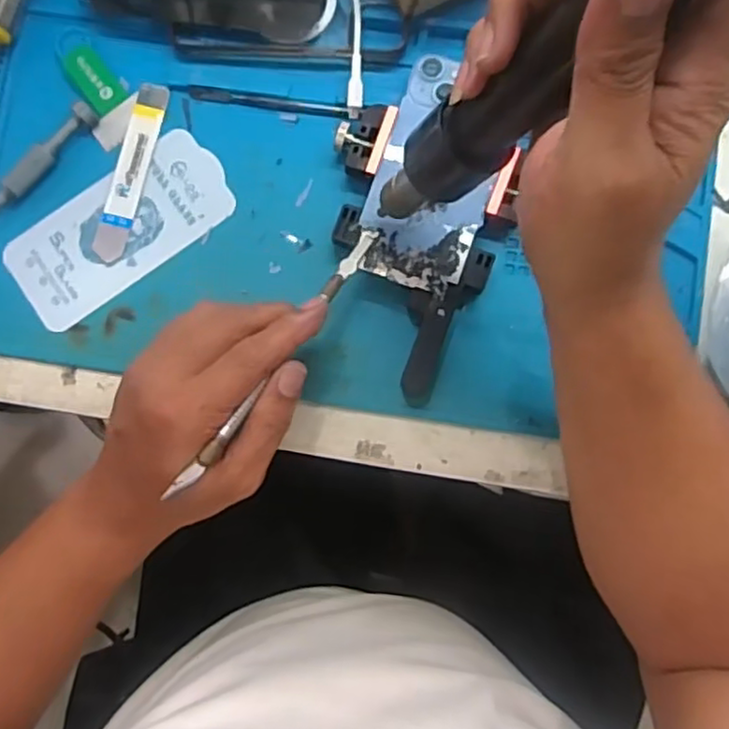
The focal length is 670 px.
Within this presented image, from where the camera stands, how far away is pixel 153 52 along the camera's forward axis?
1.404 ft

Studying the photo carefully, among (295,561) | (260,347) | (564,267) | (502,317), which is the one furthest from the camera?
(295,561)

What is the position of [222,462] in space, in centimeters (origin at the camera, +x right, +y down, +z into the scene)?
(-7.4, 5.1, 34.6)

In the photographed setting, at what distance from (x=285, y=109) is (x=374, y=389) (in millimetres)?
187

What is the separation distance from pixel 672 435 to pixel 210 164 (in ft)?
1.013

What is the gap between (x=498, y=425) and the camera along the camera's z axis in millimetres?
410

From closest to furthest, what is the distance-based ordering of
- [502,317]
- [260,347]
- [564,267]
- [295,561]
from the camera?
1. [564,267]
2. [260,347]
3. [502,317]
4. [295,561]

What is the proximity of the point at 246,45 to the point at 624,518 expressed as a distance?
13.97 inches

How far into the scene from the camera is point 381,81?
0.418 meters

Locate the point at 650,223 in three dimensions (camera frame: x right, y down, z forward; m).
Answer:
(0.098, -0.048, 0.236)

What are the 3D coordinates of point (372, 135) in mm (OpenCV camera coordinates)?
(5, -138, 406)

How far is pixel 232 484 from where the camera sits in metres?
0.352

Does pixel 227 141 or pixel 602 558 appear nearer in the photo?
pixel 602 558

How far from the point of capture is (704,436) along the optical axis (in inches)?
11.79

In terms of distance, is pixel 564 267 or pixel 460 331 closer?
pixel 564 267

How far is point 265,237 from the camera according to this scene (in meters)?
0.423

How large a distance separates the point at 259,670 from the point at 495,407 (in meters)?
0.202

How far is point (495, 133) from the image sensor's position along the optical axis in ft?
0.953

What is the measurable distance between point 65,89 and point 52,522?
278 millimetres

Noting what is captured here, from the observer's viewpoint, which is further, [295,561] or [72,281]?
[295,561]

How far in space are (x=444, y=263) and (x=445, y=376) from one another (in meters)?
0.069

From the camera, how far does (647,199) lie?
0.225 m

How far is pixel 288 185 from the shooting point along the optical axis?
427mm
